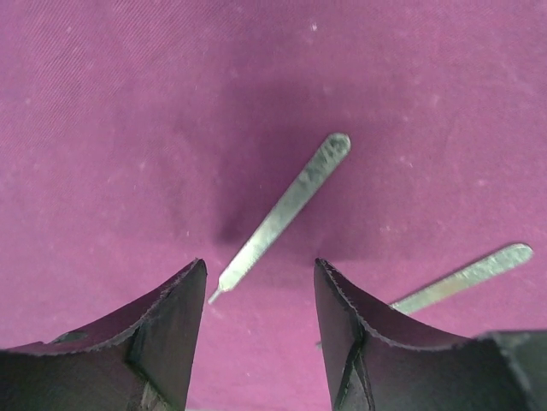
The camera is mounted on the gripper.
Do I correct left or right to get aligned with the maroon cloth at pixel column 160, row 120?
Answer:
Left, that's it.
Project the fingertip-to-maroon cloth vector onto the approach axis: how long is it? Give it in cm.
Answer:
Around 2.4 centimeters forward.
